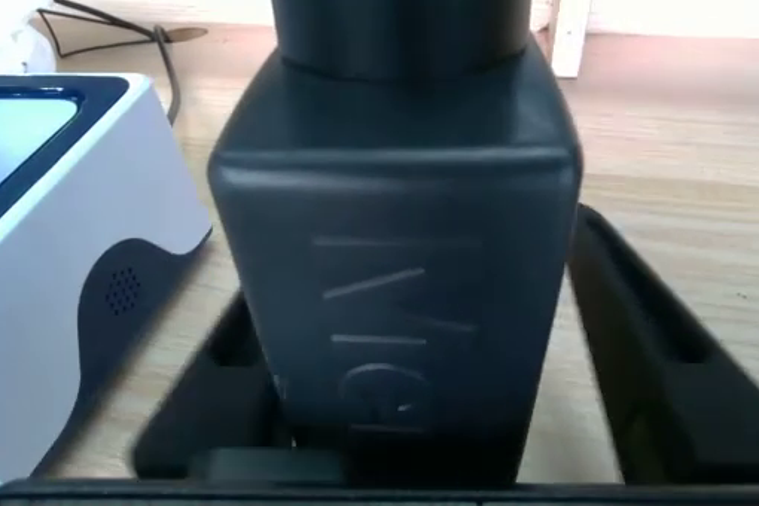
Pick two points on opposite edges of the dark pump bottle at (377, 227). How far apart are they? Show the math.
Real span: about 3.9 cm
Opposite edges: (223, 227), (570, 227)
Apparent span = 570 - 223 = 347 px
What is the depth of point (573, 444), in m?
0.129
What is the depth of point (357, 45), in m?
0.057
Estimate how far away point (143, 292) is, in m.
0.153
